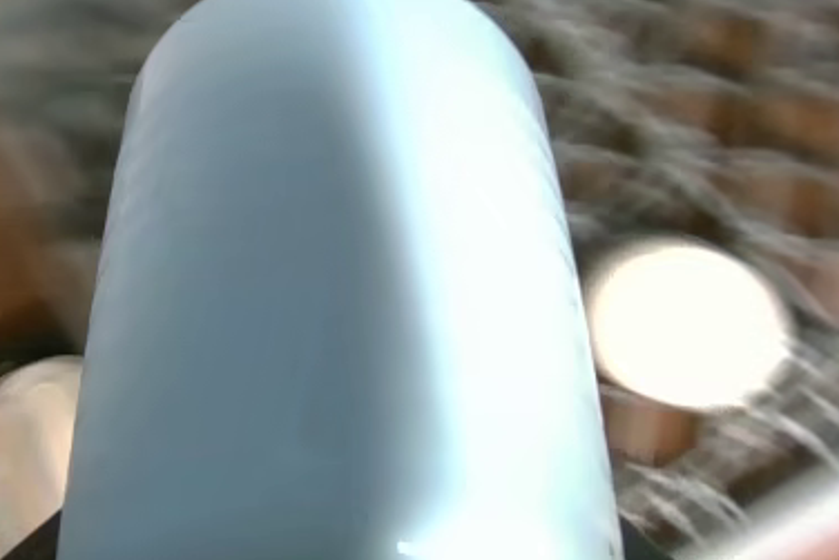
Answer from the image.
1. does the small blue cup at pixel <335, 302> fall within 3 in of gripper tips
Yes.
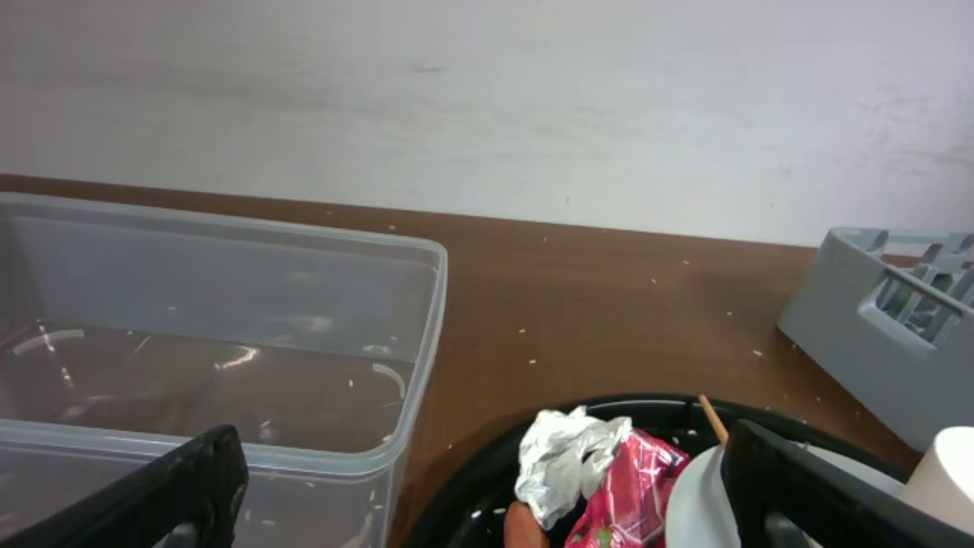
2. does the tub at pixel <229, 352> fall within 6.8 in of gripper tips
No.
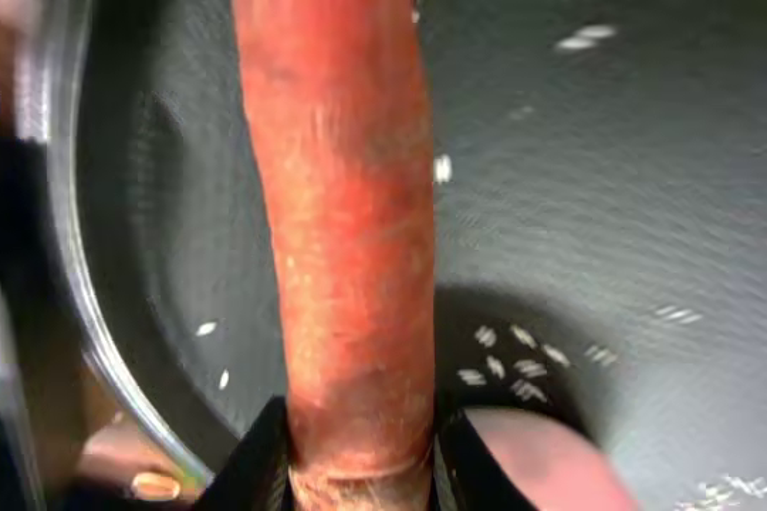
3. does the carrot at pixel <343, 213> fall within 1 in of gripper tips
No.
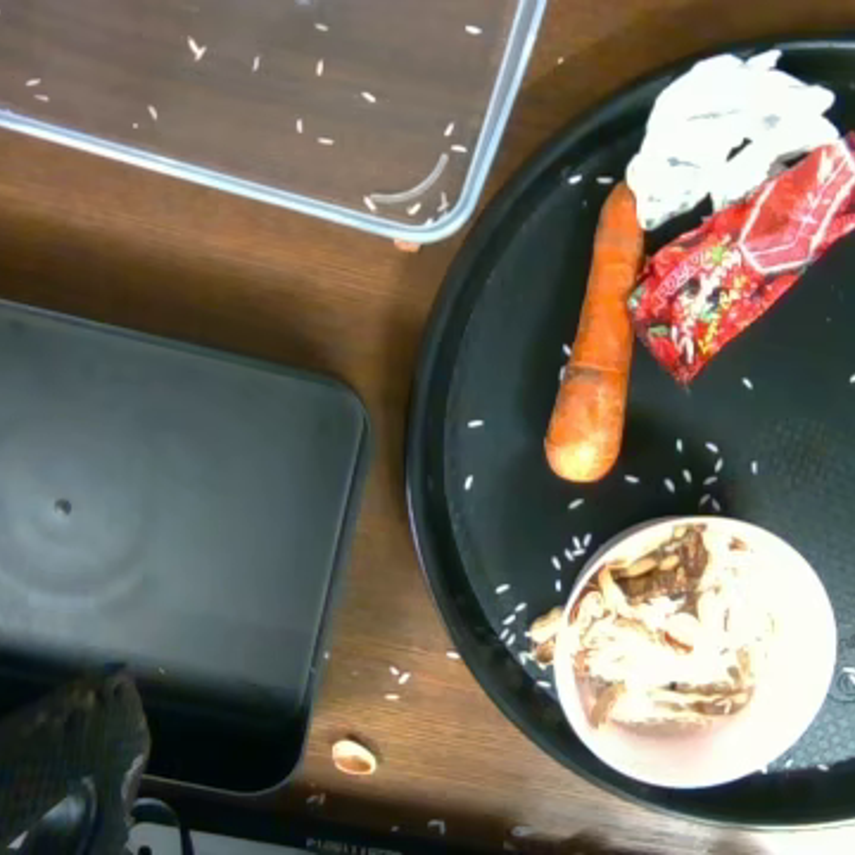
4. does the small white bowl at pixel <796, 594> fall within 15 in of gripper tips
Yes.
